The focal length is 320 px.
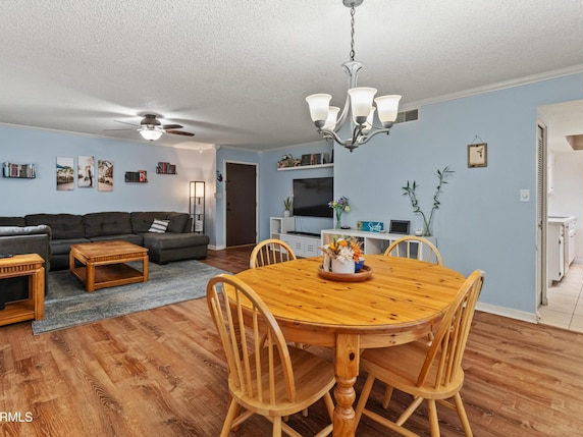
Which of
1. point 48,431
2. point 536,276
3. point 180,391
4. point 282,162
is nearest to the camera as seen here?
point 48,431

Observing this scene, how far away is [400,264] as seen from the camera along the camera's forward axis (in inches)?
89.0

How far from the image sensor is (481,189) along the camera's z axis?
339 cm

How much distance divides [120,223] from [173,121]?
7.99 ft

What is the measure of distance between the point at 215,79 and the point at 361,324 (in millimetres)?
2802

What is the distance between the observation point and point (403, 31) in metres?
2.22

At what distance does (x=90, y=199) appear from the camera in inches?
230

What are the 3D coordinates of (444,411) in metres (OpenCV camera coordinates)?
(0.87, 1.09, 1.80)

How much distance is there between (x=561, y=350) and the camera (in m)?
2.49

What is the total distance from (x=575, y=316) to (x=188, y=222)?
5.87 m

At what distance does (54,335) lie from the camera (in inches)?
105

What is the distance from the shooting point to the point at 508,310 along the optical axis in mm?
3219

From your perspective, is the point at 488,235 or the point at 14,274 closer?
the point at 14,274

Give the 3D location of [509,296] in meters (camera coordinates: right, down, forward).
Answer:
(2.19, 0.79, 3.22)

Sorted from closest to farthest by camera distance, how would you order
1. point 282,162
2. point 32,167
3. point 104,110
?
point 104,110, point 32,167, point 282,162

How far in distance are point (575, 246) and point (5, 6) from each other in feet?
26.5

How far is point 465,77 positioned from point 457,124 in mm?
593

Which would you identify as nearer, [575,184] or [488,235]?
[488,235]

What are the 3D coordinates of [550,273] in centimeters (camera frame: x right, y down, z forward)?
(343, 73, 425)

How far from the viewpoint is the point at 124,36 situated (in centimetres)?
226

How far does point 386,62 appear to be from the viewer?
2.73 meters

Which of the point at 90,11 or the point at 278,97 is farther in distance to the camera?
the point at 278,97

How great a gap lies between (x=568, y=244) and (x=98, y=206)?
806cm
